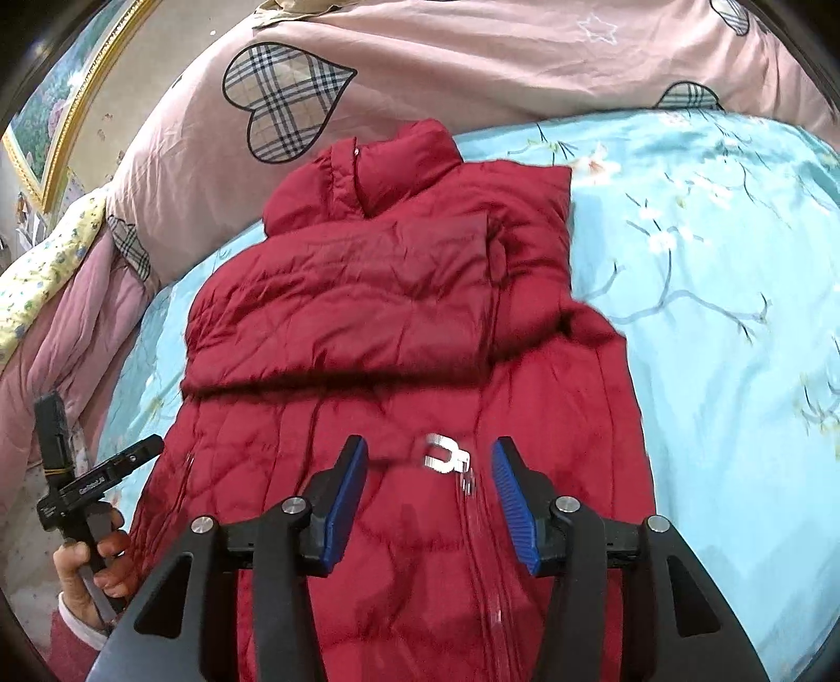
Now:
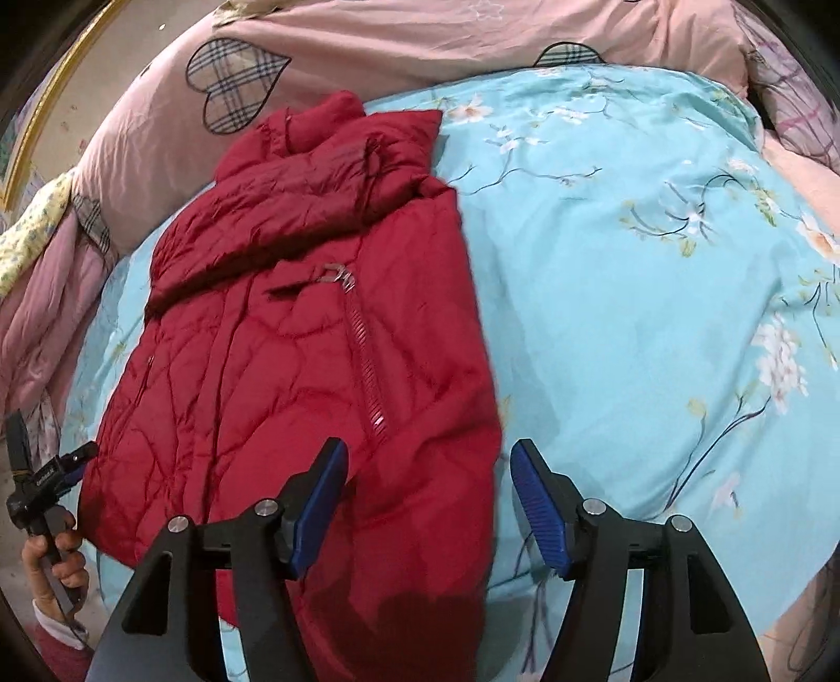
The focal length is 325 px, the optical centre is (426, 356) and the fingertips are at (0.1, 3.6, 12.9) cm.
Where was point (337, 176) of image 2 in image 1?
[443, 276]
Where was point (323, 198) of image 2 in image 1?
[422, 311]
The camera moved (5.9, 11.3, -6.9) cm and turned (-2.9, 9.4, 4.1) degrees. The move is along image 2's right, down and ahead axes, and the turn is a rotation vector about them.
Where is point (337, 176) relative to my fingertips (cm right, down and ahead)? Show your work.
In image 1: (443, 276)
Lens distortion: too large to triangulate
Depth ~ 26.3 cm
Right of the camera ~ -8.4 cm
Down from the camera ~ -17.1 cm
Offset = (right, down, depth) - fingertips = (-8.4, -17.1, 26.3) - (0.1, 3.6, 12.9) = (-8.5, -20.7, 13.4) cm
If I closed now, would that point be between the fingertips? no
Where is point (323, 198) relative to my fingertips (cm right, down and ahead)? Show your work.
In image 1: (422, 311)
Lens distortion: too large to triangulate
Depth ~ 26.4 cm
Right of the camera ~ -9.6 cm
Down from the camera ~ -14.7 cm
Offset = (right, down, depth) - fingertips = (-9.6, -14.7, 26.4) - (0.1, 3.6, 12.9) = (-9.7, -18.3, 13.5) cm
If I closed now, would that point be between the fingertips? no
